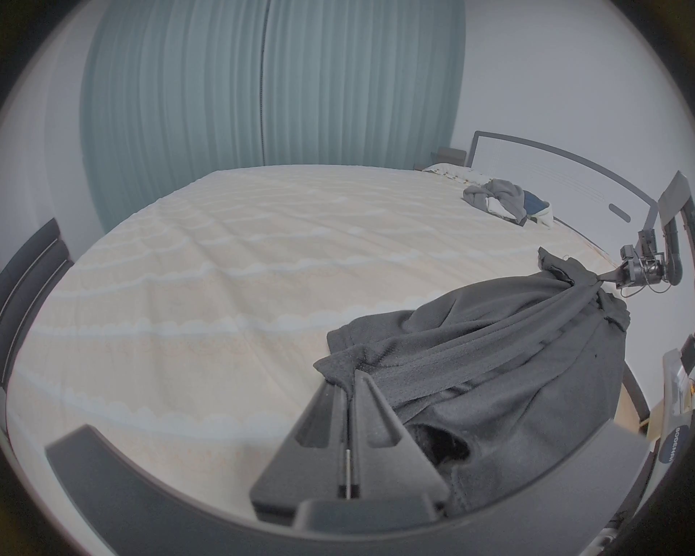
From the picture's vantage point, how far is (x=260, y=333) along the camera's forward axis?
0.432 ft

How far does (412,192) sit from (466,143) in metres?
1.53

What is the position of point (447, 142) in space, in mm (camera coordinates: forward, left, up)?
(1491, -1020, 1377)

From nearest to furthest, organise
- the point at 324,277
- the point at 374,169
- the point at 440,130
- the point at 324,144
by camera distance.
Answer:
the point at 324,277 < the point at 374,169 < the point at 324,144 < the point at 440,130

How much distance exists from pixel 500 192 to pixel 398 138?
51.13 inches

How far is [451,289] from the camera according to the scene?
0.620 ft

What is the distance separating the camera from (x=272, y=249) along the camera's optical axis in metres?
0.22

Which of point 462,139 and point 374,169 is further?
point 462,139

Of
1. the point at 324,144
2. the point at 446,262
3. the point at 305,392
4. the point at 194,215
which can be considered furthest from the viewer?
the point at 324,144

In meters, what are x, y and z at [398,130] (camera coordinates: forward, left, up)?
(1.338, -0.453, 1.287)

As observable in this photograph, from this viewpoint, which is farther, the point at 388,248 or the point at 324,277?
the point at 388,248

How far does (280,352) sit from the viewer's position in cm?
12.3

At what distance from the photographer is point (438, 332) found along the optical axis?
0.12m

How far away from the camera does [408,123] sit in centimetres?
129.7

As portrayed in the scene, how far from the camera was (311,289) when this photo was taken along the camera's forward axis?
17.6 cm

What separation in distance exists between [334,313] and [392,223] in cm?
22.2

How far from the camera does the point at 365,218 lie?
0.33m

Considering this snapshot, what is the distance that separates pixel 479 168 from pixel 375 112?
3.193ft

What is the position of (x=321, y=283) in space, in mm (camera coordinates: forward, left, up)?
(184, 25, -5)

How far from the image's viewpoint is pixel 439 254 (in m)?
0.25

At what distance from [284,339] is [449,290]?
0.17m

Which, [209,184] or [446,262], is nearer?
[446,262]

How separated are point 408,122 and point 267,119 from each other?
3.813ft
